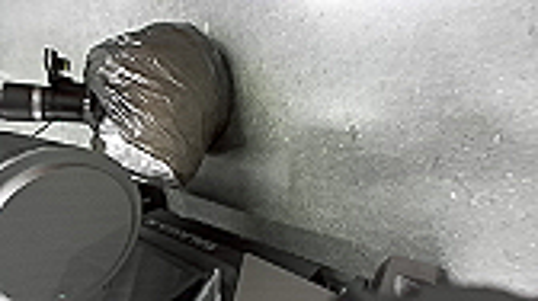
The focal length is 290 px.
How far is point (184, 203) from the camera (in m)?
0.66
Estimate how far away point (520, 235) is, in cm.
32.8
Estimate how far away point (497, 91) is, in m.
0.33
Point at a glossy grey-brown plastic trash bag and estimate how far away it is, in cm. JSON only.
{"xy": [171, 88], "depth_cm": 42.5}
